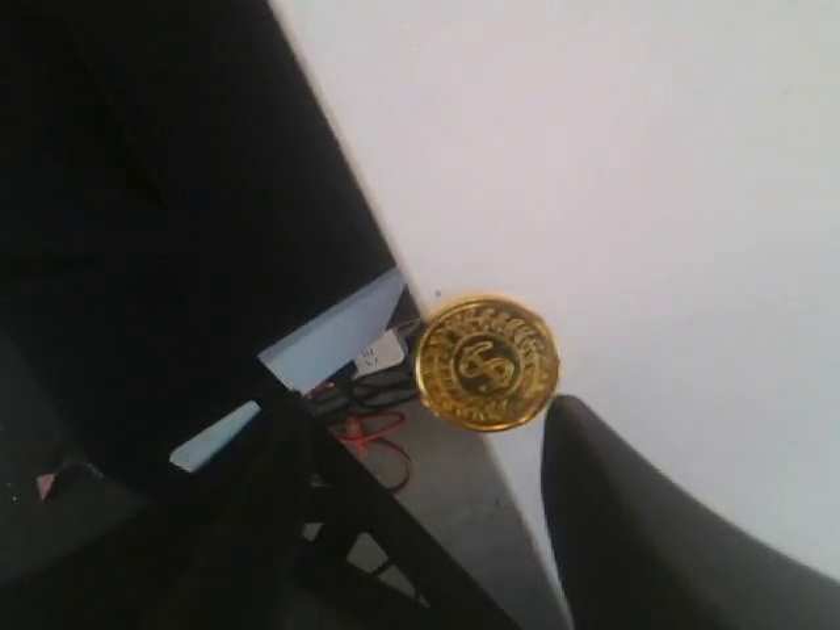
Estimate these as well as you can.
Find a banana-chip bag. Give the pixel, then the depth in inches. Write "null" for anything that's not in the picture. null
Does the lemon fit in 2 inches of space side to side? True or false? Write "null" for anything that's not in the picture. null
